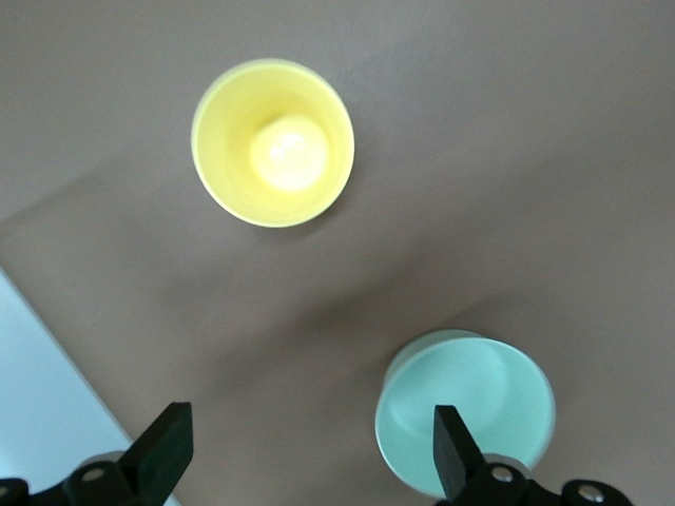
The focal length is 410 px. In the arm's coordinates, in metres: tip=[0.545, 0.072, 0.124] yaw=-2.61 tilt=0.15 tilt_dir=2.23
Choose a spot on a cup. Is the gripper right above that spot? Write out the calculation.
Cup: pixel (271, 142)
Where the gripper would land: (322, 302)
Offset right in the image ≈ -0.028 m
Offset up in the image ≈ 0.110 m
Image right, in the arm's axes = (cos(yaw), sin(yaw)) = (cos(-2.61), sin(-2.61)) = (-0.862, -0.507)
Image up, in the arm's axes = (-sin(yaw), cos(yaw)) = (0.507, -0.862)
Move = offset right * image right + offset up * image up = -0.028 * (-0.862, -0.507) + 0.110 * (0.507, -0.862) = (0.080, -0.081) m
Goal = tip + move = (0.545, 0.072) + (0.080, -0.081) = (0.625, -0.009) m
Length of the move = sqrt(0.080^2 + (-0.081)^2) = 0.114 m
Lined up (within 0.02 m)? 0.114 >= 0.02, so no
